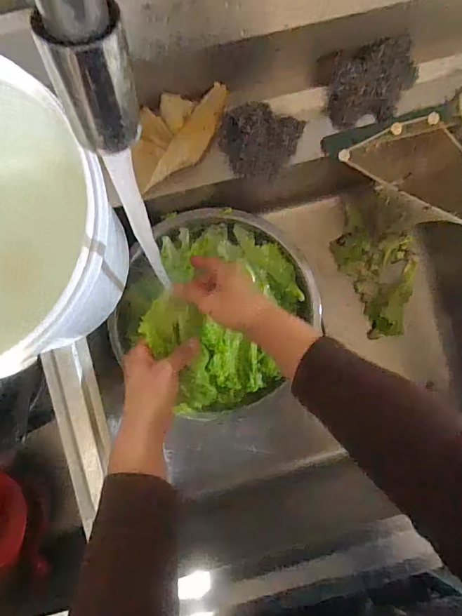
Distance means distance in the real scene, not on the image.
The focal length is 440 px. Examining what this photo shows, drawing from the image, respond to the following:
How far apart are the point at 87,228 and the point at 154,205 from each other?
0.306 m

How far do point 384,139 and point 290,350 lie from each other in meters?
0.268

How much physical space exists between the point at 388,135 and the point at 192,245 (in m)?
0.279

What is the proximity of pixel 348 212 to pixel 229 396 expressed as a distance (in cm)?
34.7

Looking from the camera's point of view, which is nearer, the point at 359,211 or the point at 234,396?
the point at 234,396

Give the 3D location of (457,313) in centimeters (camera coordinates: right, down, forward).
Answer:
(35.2, 0.9, 68.6)

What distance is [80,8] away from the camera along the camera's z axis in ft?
0.374

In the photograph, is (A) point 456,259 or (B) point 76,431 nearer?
(B) point 76,431

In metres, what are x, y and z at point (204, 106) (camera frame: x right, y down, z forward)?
(-0.028, -0.212, 0.464)

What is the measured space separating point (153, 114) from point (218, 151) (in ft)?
0.263

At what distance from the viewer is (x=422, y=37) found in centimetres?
48.5

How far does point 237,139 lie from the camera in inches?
18.59

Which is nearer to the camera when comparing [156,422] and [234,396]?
[156,422]

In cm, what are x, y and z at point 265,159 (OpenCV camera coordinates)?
(3.7, -15.9, 47.4)

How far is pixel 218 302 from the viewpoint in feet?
1.513

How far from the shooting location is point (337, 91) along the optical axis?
48.2 centimetres

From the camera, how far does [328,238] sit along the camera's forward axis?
711 millimetres

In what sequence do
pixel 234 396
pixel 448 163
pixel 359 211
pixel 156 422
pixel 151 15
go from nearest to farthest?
1. pixel 151 15
2. pixel 156 422
3. pixel 448 163
4. pixel 234 396
5. pixel 359 211

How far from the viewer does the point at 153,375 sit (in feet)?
1.470

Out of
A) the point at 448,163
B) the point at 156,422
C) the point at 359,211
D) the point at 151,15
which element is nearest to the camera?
the point at 151,15

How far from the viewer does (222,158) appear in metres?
0.500

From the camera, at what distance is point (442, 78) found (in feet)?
1.653
